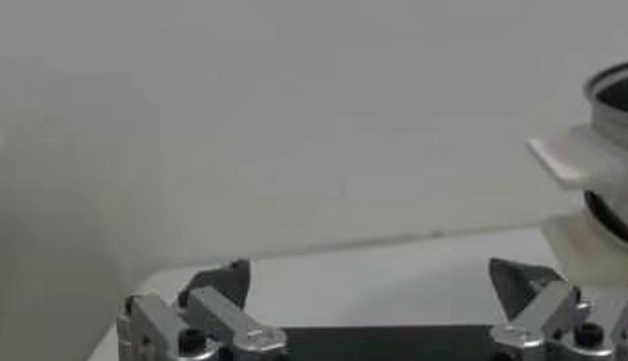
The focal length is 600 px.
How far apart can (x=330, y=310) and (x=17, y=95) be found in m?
0.421

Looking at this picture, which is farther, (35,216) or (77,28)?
(35,216)

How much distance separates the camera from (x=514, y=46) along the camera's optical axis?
2.095 ft

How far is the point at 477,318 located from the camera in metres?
0.547

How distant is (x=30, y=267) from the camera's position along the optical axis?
0.750 metres

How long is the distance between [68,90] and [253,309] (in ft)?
1.045

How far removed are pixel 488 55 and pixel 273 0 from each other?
0.243 metres

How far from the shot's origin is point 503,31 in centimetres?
63.3

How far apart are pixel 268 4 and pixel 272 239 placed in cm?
27.5

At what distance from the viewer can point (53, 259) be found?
74.6 cm

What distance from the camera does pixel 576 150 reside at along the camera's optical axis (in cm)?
33.3

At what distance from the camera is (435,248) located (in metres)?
0.683

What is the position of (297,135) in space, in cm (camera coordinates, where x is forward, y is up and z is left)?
(68.3, 5.2, 1.8)

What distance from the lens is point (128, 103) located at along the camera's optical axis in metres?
0.676

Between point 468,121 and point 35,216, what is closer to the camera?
point 468,121

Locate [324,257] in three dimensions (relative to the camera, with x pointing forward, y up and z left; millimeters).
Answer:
(705, -88, -13)

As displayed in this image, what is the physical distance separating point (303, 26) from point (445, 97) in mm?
177

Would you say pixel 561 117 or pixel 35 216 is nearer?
pixel 561 117

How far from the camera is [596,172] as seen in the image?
0.304 metres

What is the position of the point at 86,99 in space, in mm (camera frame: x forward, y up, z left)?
(676, 92, 255)

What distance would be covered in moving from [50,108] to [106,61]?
0.087m
